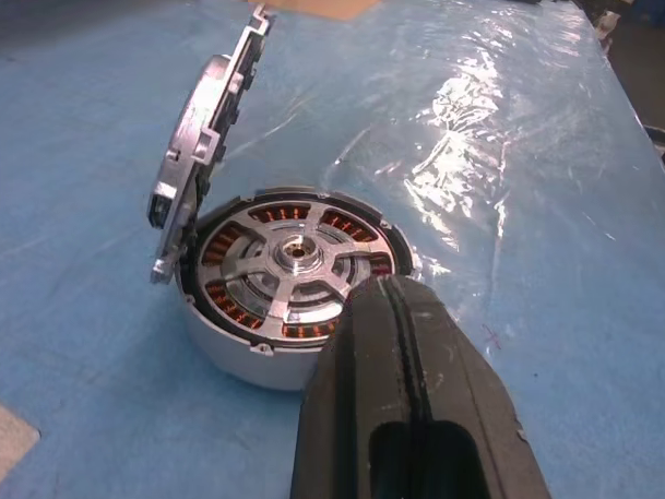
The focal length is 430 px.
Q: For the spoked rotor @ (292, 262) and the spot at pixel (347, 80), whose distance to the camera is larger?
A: the spot at pixel (347, 80)
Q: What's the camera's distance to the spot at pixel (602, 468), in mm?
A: around 149 millimetres
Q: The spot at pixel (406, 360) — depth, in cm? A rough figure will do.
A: around 7 centimetres
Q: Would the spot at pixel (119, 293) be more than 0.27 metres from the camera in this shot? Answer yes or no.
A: no
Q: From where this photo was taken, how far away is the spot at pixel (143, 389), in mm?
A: around 158 millimetres
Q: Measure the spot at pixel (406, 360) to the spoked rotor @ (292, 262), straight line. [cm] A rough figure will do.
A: around 10 centimetres
